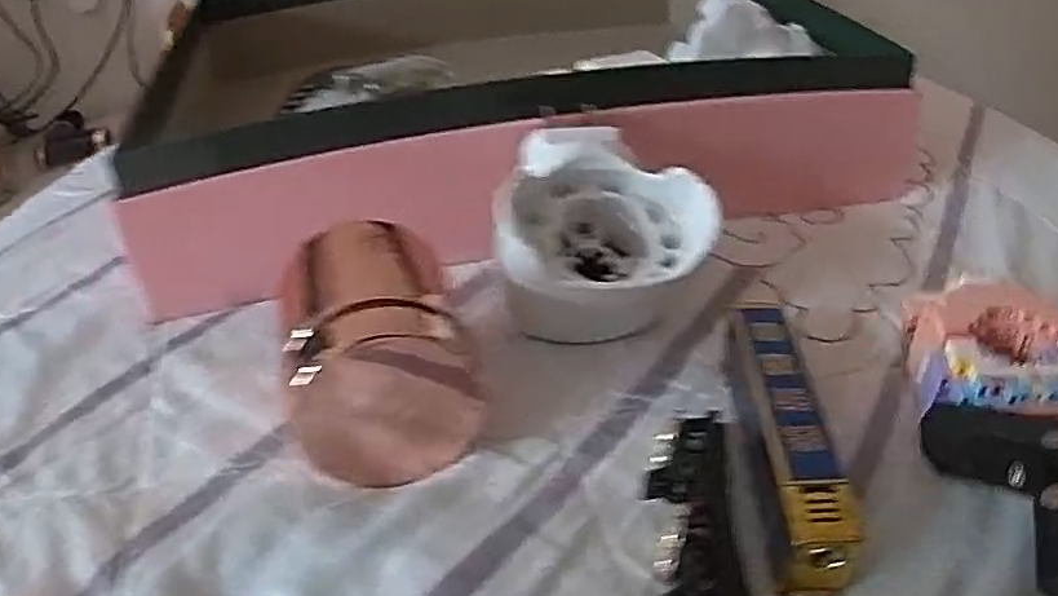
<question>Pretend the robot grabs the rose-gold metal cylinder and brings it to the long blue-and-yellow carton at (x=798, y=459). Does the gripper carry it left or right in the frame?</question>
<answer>Right</answer>
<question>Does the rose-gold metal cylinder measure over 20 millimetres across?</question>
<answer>Yes</answer>
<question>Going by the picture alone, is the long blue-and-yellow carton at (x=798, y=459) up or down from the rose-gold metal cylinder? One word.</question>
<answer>Down</answer>
